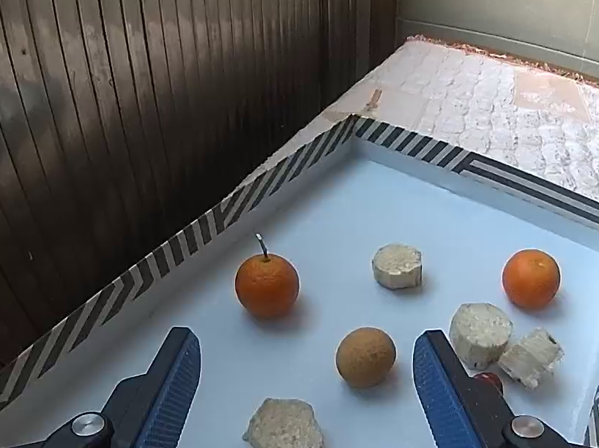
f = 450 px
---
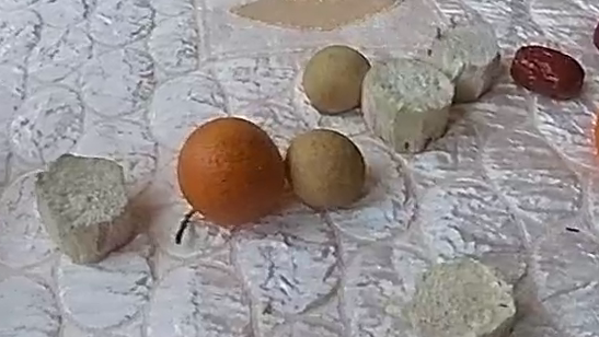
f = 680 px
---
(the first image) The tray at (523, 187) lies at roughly 28.3 cm from the camera.
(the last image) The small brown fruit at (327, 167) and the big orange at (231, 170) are 2.9 cm apart.
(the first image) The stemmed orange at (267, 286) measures 3.5 cm across.
